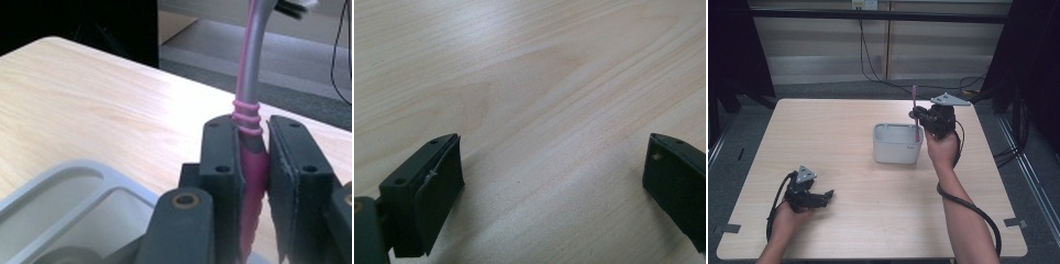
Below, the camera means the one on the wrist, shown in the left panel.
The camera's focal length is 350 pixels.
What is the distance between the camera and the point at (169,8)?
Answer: ~1736 millimeters
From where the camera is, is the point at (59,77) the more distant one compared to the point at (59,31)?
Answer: no
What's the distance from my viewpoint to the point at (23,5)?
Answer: ~1102 millimeters
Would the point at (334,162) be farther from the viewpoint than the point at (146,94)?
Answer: no
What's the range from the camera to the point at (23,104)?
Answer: ~471 millimeters
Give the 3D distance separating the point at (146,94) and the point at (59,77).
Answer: ~142 millimeters
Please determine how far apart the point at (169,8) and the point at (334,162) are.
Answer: ~1554 millimeters
